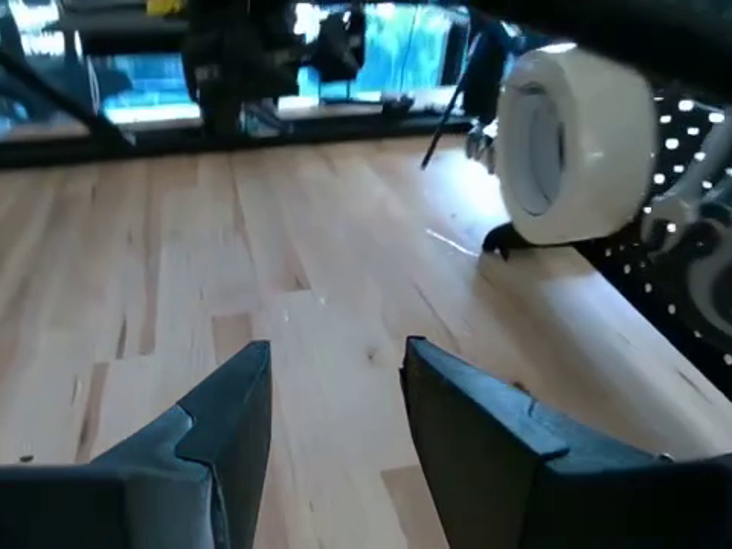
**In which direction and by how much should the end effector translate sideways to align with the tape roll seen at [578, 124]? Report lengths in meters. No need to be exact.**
right 0.13 m

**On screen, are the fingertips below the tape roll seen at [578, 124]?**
yes

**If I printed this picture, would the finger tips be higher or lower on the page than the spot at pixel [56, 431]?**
higher

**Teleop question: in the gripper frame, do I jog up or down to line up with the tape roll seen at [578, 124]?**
up

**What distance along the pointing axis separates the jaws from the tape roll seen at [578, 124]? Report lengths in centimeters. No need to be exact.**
17 cm

